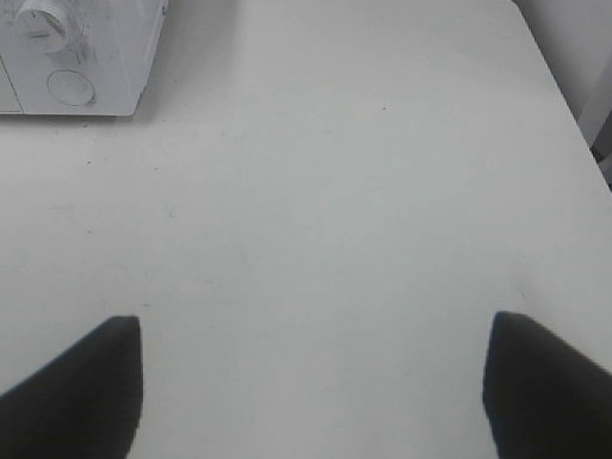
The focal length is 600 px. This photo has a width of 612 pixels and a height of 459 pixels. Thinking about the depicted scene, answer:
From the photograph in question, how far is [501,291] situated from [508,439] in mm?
333

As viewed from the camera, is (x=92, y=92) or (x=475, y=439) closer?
(x=475, y=439)

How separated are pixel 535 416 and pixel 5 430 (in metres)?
0.079

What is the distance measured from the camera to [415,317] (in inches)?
16.20

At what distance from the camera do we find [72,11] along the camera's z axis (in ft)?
1.419

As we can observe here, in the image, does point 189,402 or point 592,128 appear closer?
point 189,402

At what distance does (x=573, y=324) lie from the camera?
0.413 metres

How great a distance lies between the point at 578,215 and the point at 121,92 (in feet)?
1.263

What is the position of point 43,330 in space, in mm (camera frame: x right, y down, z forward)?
(-172, 66, 401)

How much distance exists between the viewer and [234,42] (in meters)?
0.617

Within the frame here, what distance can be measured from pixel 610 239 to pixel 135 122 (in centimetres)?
40.7

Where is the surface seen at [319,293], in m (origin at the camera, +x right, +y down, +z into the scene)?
(0.009, 0.045, 0.422)

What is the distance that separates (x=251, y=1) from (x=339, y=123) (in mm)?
225

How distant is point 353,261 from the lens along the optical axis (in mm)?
441

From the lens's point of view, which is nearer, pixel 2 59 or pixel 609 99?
pixel 2 59

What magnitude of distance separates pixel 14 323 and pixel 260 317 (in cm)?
16.1

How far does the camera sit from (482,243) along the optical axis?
456mm

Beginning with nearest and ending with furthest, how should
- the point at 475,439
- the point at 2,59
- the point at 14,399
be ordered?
1. the point at 14,399
2. the point at 475,439
3. the point at 2,59

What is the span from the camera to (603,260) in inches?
17.74

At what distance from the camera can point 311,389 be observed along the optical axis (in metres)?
0.377

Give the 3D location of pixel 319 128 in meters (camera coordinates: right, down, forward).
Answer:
(0.012, -0.092, 0.534)

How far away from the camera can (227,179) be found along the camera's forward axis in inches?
19.30

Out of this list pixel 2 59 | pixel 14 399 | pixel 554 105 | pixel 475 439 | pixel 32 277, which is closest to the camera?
pixel 14 399
